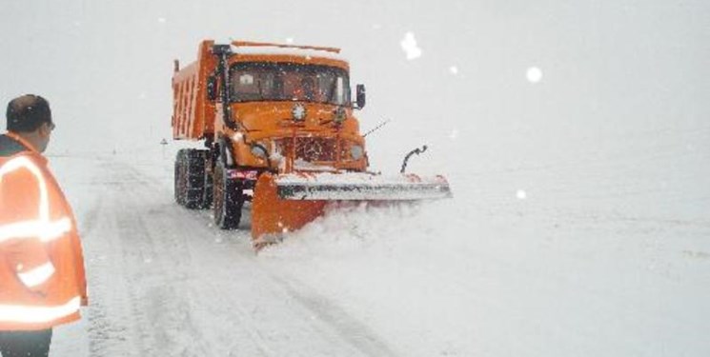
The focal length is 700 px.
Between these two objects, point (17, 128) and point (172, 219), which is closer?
point (17, 128)

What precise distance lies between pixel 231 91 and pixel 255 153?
4.19 ft

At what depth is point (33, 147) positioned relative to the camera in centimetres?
276

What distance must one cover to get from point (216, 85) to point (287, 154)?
1.74 meters

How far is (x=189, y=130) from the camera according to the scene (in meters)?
12.3

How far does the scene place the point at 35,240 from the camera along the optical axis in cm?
264

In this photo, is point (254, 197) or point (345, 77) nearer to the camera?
point (254, 197)

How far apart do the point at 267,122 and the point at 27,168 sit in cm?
667

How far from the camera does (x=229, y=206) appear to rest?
928 centimetres

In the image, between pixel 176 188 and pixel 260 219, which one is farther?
pixel 176 188

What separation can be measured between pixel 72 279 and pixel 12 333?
0.98 feet

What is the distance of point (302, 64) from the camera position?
1019 centimetres

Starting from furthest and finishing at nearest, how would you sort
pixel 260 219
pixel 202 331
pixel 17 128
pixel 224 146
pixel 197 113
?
pixel 197 113, pixel 224 146, pixel 260 219, pixel 202 331, pixel 17 128

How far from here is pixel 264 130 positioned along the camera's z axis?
30.0ft

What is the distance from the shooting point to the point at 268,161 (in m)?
8.85

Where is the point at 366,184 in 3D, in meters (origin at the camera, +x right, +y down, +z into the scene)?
(0.13, 0.06, 7.80)

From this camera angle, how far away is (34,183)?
2652 millimetres

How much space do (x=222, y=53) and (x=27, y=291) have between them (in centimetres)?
754

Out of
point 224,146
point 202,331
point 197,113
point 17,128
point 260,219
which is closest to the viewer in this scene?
point 17,128

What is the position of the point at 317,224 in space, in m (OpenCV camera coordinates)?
(-0.42, 0.52, 8.04)

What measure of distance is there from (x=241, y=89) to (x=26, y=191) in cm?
734

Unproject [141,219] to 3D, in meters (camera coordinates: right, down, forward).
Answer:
(-3.25, 0.62, 10.73)

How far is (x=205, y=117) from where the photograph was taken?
1142 centimetres
